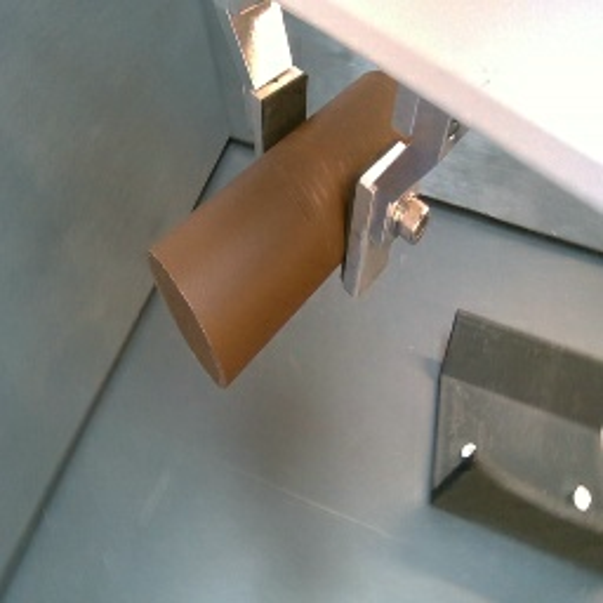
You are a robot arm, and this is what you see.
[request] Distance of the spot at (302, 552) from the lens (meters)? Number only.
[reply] 0.242
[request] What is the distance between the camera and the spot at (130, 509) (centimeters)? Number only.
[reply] 25.0
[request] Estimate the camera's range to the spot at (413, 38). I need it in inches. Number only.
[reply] 2.7
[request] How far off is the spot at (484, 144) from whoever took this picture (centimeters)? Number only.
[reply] 35.9
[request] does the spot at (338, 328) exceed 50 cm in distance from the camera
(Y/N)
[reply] N
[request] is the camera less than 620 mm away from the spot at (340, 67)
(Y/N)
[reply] Y
